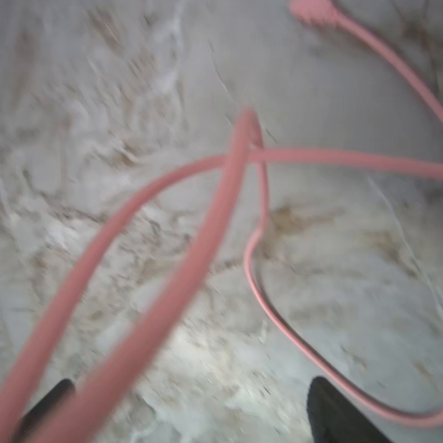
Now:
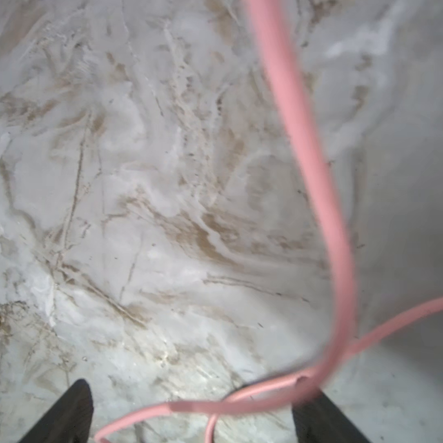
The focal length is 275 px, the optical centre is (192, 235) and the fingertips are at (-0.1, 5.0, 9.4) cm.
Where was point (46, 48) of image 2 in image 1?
[34, 94]
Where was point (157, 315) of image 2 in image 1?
[112, 211]
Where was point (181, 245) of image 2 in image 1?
[116, 167]
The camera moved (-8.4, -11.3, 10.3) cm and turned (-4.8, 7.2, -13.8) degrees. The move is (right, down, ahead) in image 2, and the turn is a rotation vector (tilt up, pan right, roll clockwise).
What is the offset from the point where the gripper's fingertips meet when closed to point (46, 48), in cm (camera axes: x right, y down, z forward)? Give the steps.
In image 1: (34, 94)
Lens distortion: small, but non-square pixels can throw off triangulation
Depth by eye ≈ 20.8 cm
Right of the camera ≈ -11.0 cm
Down from the camera ≈ -13.3 cm
From the fingertips = (right, down, depth) - fingertips = (-11.0, -13.3, 20.8) - (-0.1, 5.0, 9.4) = (-10.9, -18.3, 11.4) cm
Between the fingers? no
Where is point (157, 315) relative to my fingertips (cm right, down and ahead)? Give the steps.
In image 1: (112, 211)
Lens distortion: small
With the camera's turn undone = (112, 211) rotated by (4.8, -7.2, 13.8) degrees = (83, 162)
Disparity in y = 162 - 315 = -153 px
Pixels from centre = 162 - 235 = -73 px
Depth = (focal length · move down - pixels from centre · move ahead) / disparity = (275 · (-11.3) - (-73) · 10.3) / (-153) = (-3107.5 - (-751.9)) / (-153) = -2355.6 / (-153) = 15.4 cm
Right of the camera ≈ -2.0 cm
Down from the camera ≈ 4.2 cm
From the fingertips = (right, down, depth) - fingertips = (-2.0, 4.2, 15.4) - (-0.1, 5.0, 9.4) = (-1.9, -0.8, 6.0) cm
Between the fingers? no
